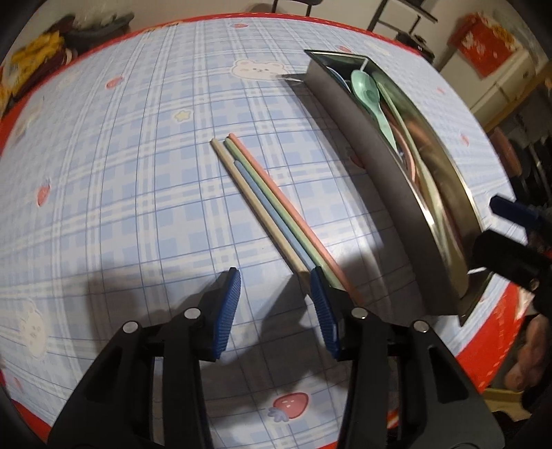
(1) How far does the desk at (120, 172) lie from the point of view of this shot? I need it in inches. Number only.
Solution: 5.4
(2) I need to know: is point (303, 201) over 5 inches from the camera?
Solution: yes
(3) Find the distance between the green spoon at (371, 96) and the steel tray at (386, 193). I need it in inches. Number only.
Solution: 4.8
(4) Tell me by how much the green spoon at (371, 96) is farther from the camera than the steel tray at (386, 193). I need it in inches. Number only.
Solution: 1.3
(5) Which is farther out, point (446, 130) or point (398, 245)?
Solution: point (446, 130)
